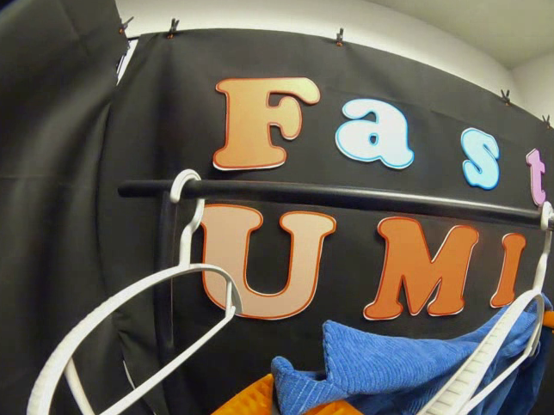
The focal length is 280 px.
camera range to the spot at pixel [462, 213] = 6.8in
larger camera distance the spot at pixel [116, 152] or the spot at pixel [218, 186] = The spot at pixel [116, 152]
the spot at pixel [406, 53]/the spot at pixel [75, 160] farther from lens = The spot at pixel [406, 53]
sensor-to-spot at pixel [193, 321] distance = 24.5in
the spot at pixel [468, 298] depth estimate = 25.9in
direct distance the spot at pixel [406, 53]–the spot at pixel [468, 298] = 37.8in
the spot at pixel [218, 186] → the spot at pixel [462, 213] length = 7.4in
